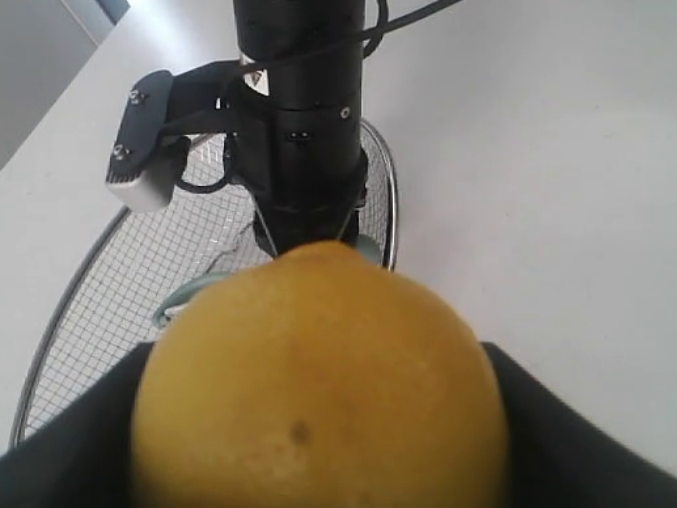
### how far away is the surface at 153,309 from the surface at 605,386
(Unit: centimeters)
about 28.5 centimeters

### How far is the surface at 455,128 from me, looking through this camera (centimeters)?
about 45.6 centimeters

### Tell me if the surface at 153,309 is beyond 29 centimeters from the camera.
yep

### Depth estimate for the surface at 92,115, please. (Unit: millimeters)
about 669 millimeters

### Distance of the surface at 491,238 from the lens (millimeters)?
about 398 millimeters

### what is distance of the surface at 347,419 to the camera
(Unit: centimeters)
about 8.1 centimeters

